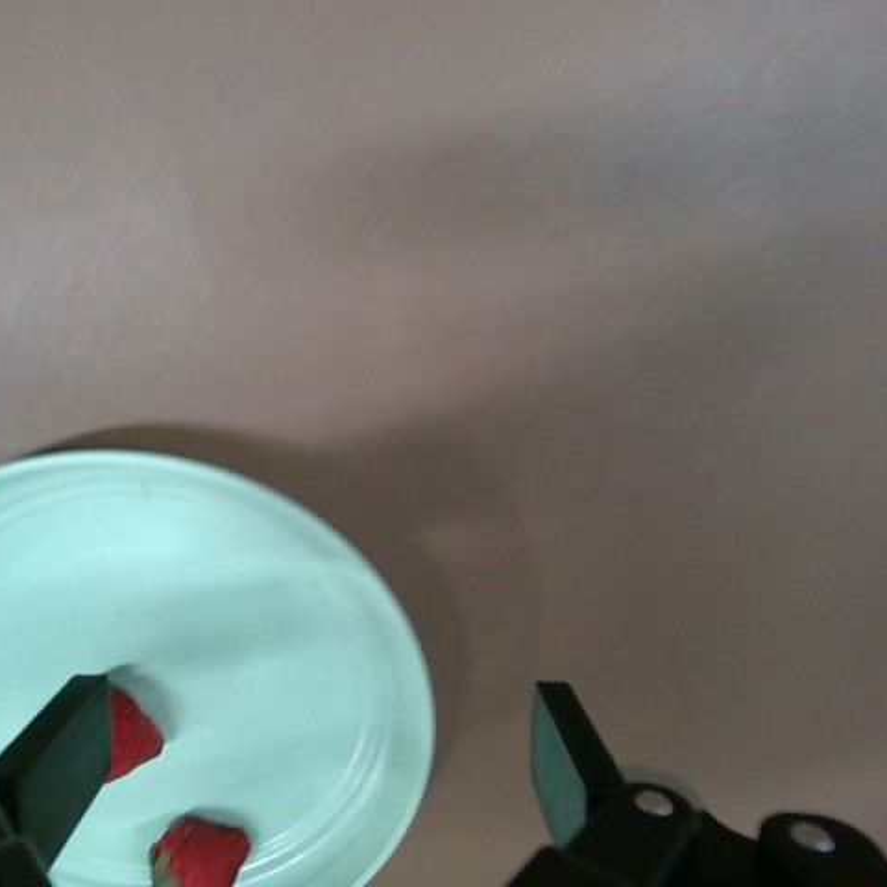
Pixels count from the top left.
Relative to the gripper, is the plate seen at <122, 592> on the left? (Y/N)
Y
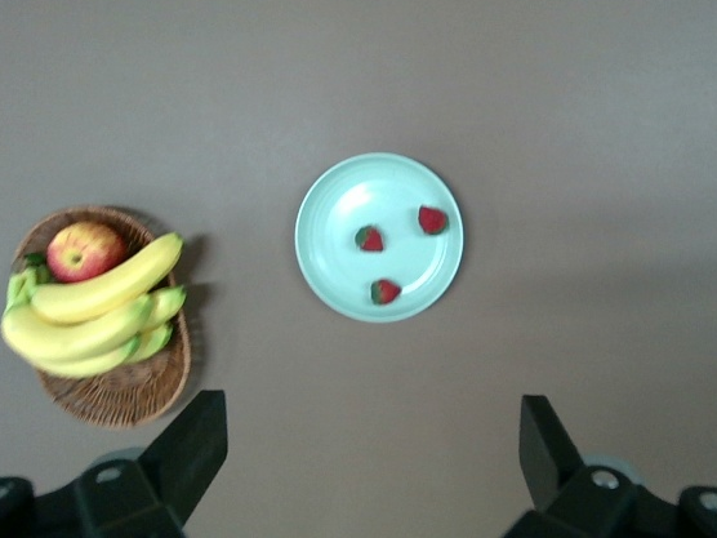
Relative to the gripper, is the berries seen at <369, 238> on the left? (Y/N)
Y
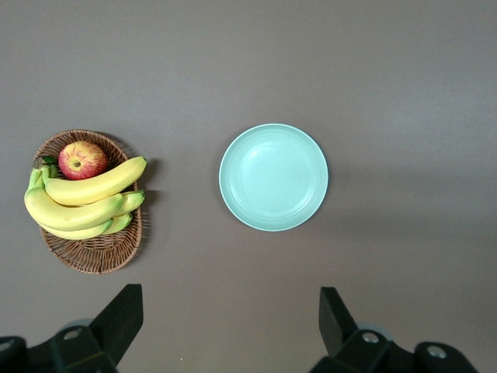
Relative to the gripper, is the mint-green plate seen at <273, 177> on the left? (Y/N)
N
